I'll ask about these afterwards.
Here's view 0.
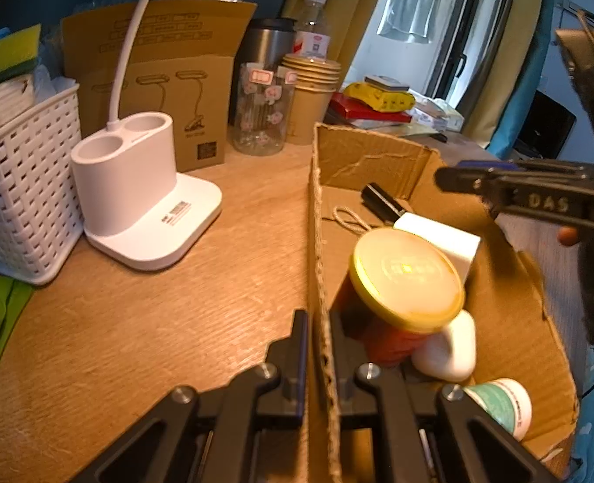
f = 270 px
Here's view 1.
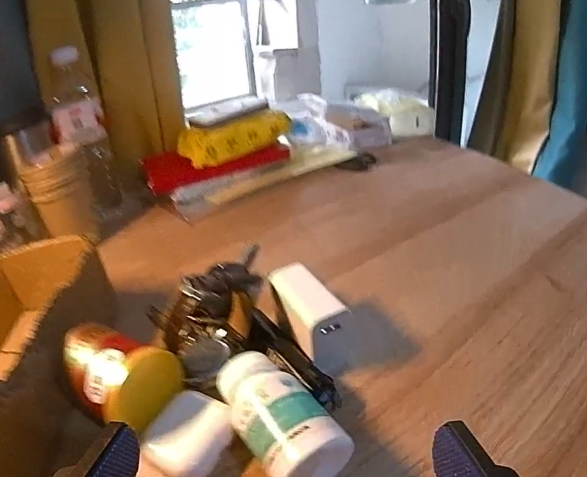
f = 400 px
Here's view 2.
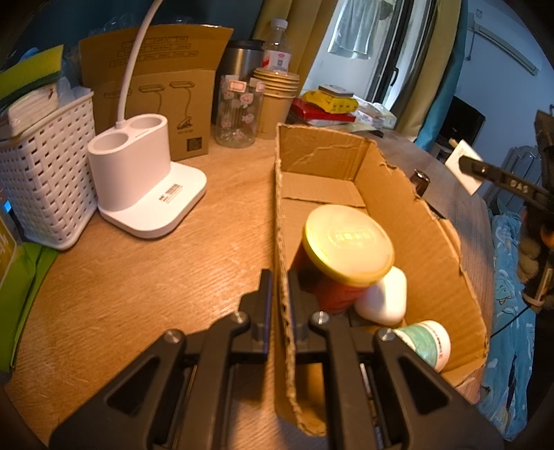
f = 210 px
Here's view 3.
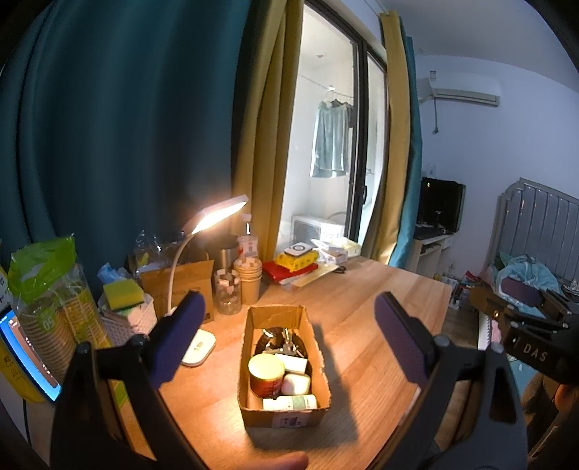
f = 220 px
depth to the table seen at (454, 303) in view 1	11.5 inches.
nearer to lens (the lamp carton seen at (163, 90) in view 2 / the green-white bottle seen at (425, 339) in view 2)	The green-white bottle.
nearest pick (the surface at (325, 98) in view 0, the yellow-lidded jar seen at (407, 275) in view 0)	The yellow-lidded jar seen at (407, 275) in view 0.
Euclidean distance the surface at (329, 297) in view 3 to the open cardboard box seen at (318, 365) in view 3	12.9 inches.
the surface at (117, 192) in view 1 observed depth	18.8 inches.
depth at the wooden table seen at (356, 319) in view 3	20.6 inches.
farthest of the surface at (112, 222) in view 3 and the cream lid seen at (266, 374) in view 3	The surface at (112, 222) in view 3.
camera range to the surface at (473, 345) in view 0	5.0 inches.
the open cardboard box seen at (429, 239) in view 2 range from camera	5.4 inches.
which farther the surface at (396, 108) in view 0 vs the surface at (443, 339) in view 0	The surface at (396, 108) in view 0.
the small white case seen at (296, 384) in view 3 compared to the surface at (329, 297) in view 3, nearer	The small white case seen at (296, 384) in view 3.
